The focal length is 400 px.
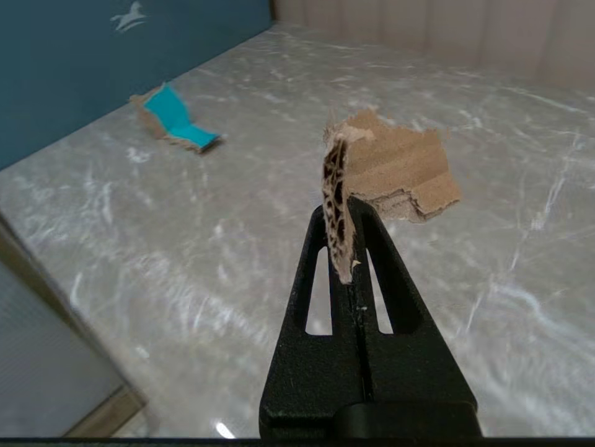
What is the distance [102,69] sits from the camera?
503mm

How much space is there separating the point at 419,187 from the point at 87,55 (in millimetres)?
497

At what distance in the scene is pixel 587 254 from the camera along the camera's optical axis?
281mm

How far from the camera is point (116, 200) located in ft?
1.306

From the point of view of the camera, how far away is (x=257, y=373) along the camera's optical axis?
254 mm

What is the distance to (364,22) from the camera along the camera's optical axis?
57.2 cm

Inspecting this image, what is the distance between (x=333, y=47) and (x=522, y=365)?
1.638 feet

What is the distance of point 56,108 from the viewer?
1.585 ft

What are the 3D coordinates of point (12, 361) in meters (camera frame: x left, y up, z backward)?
(0.579, -0.279, -0.820)

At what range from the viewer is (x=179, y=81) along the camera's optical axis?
1.883 ft

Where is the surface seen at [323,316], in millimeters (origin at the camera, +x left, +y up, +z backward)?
(-18, -64, -276)

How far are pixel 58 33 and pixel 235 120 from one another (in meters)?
0.214

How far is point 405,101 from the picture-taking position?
0.459 meters

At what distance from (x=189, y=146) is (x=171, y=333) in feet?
0.749

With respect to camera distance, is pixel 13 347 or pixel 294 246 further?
pixel 13 347

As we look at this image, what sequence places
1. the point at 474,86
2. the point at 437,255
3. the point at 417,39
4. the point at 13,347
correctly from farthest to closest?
the point at 13,347
the point at 417,39
the point at 474,86
the point at 437,255

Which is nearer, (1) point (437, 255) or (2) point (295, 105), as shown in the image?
(1) point (437, 255)

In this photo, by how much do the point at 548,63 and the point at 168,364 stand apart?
0.484 meters

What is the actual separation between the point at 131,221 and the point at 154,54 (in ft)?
0.945

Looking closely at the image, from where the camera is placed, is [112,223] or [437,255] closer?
[437,255]

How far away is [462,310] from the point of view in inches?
10.43

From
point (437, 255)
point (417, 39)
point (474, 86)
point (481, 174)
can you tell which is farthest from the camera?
point (417, 39)

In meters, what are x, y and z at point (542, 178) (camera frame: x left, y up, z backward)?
(-0.214, 0.039, -0.342)
